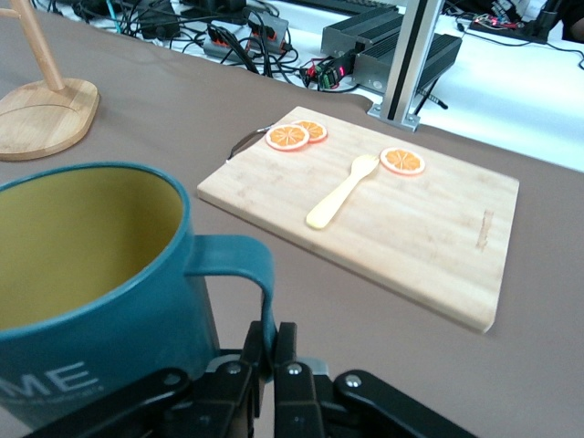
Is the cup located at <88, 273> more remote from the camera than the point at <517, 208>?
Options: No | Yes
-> No
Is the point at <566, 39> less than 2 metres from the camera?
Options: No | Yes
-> Yes
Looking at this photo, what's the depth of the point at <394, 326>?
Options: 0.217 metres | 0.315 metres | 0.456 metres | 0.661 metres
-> 0.315 metres
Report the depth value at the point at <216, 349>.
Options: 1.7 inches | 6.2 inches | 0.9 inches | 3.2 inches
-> 6.2 inches
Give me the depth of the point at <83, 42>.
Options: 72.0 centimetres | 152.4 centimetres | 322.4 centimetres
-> 72.0 centimetres
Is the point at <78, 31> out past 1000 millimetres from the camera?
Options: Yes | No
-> No
